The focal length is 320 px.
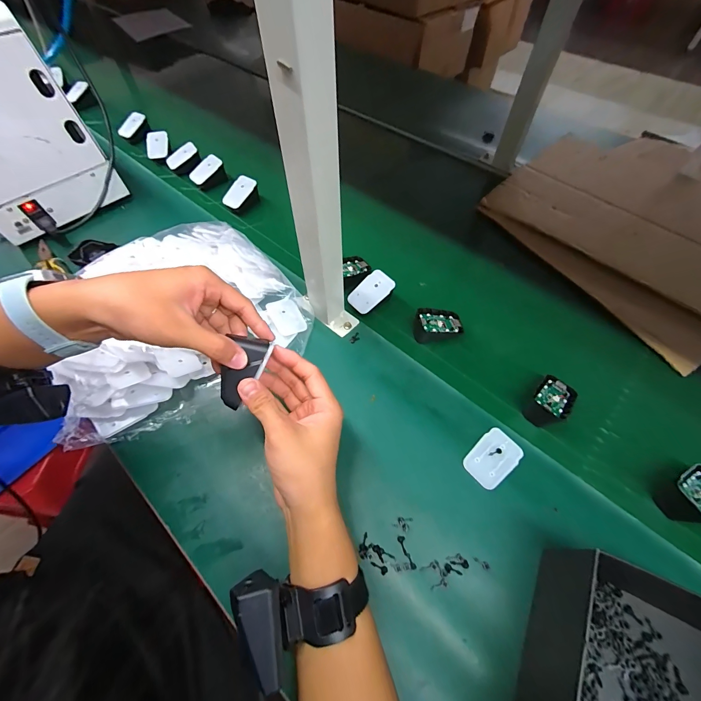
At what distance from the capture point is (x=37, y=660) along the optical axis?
0.369 meters

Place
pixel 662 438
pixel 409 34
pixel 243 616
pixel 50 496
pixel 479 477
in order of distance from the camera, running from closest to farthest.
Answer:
1. pixel 243 616
2. pixel 479 477
3. pixel 662 438
4. pixel 50 496
5. pixel 409 34

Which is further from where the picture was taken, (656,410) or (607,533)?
(656,410)

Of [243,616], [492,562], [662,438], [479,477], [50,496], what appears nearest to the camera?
[243,616]

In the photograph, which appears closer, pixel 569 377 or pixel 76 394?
pixel 76 394

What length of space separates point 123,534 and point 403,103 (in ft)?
3.965

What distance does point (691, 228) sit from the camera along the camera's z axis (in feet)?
2.106

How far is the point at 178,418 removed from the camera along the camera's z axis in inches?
15.79

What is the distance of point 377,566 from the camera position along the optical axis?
326mm

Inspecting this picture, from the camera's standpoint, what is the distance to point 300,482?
263 millimetres

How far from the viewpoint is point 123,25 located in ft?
3.974

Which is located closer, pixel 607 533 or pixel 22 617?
pixel 607 533

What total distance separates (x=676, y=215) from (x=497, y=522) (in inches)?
29.84

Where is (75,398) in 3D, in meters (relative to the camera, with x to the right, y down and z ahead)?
(-0.326, 0.057, 0.383)

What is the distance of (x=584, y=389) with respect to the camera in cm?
42.9

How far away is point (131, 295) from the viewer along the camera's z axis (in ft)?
0.799

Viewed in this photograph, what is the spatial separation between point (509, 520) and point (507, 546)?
25 mm

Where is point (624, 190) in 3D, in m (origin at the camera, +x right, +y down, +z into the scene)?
(0.589, -0.344, 0.694)

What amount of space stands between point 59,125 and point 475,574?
856mm

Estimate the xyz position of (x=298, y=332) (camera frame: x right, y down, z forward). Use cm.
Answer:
(-7.6, -2.6, 47.4)

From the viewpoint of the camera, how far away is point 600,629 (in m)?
0.298

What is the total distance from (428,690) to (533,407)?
0.312 meters

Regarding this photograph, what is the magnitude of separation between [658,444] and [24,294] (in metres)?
0.670
